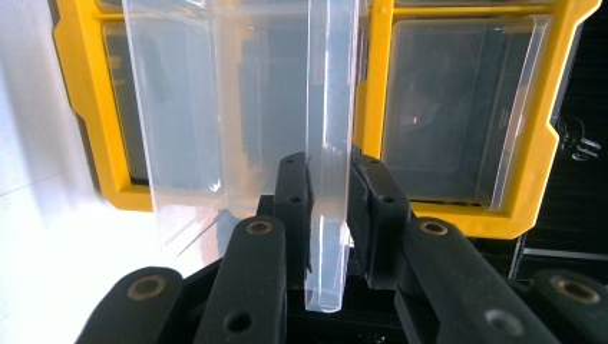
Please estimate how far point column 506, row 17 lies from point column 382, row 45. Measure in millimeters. 70 millimeters
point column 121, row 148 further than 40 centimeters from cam no
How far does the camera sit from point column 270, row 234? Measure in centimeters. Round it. 7 centimeters
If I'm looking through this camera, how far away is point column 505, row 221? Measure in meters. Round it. 0.20 meters
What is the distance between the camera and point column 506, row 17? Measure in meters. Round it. 0.17 meters
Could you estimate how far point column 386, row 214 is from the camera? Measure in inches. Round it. 3 inches
